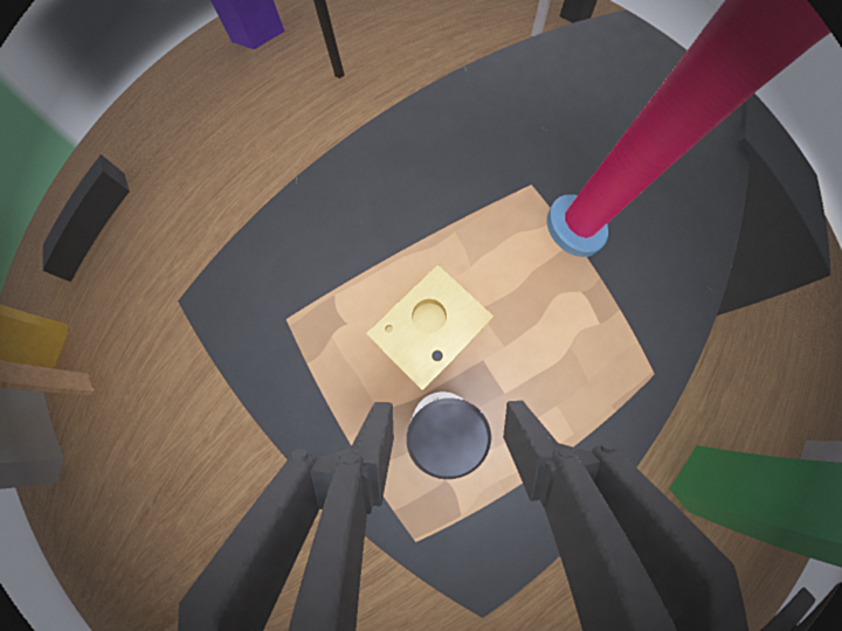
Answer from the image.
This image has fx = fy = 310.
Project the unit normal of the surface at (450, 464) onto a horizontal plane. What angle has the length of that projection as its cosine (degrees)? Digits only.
90
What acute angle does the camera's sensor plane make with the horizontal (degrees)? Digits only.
12
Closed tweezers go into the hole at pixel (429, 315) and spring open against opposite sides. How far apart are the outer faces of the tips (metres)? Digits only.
0.036
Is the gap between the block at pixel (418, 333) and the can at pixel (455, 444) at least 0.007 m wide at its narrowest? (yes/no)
yes
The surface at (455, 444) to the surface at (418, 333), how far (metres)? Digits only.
0.125
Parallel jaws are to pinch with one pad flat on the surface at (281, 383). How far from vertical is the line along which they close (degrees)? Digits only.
0
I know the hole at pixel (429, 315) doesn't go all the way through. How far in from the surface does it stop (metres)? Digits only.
0.020
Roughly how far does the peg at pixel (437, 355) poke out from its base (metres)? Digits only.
0.006
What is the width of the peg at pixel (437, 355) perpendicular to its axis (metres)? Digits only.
0.012
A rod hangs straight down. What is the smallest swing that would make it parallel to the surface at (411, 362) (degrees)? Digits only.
90
